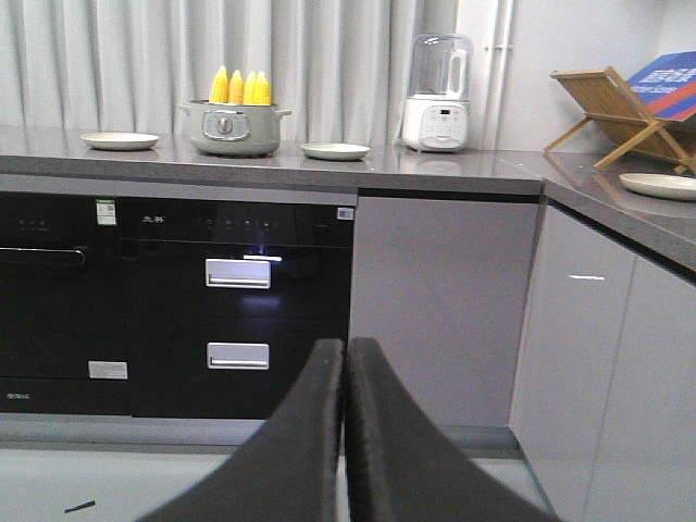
**Which is farther from the spot the photo was taken from, point [610, 413] or point [33, 401]?
A) point [610, 413]
B) point [33, 401]**
B) point [33, 401]

**Work out which of point [78, 44] and point [286, 350] is closer to the camera.
A) point [286, 350]
B) point [78, 44]**
A) point [286, 350]

**Estimate the distance from the camera to point [616, 399].
A) 1.69 m
B) 0.99 m
C) 0.58 m**
B) 0.99 m

**What's the range from the camera to point [563, 463]?
A) 1.20 m
B) 0.19 m
C) 0.65 m
D) 0.35 m**
A) 1.20 m

**does point [545, 307] sit further than 3 m away from the lens
A) Yes
B) No**
B) No

